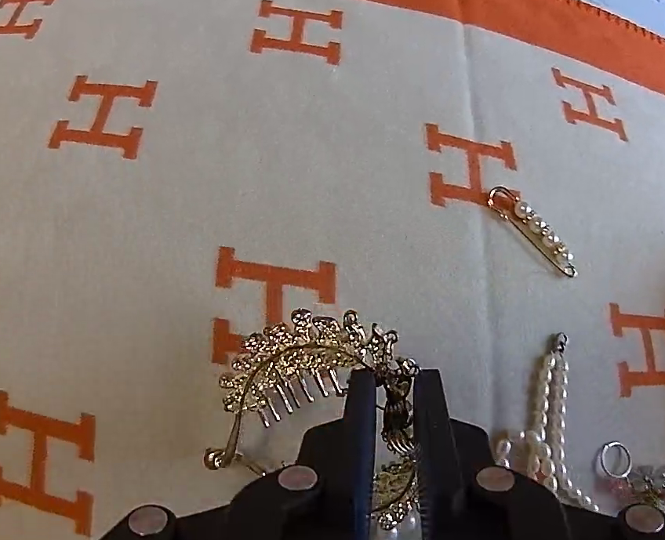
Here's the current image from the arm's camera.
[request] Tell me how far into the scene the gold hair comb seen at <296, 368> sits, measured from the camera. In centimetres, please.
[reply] 13.4 cm
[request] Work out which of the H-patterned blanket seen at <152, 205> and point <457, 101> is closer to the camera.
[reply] The H-patterned blanket seen at <152, 205>
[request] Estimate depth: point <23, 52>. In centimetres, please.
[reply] 20.1 cm
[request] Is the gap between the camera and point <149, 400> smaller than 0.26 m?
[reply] Yes
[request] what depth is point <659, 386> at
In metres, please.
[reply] 0.186 m
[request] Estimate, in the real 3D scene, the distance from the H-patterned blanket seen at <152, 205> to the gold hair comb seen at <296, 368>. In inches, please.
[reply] 3.7 in
